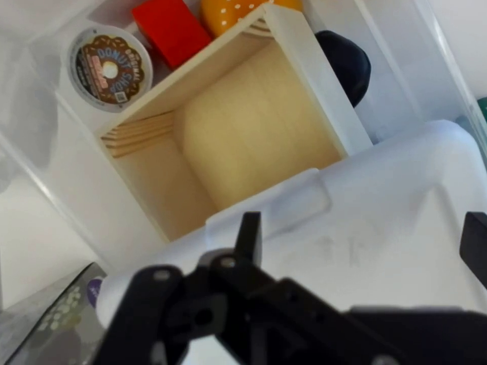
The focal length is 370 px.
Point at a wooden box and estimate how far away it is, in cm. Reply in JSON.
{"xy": [245, 119], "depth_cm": 25.9}
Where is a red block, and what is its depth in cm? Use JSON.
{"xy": [171, 28], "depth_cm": 22.4}
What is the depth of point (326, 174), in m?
0.168
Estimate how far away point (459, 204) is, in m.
0.169
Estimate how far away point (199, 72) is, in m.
0.203
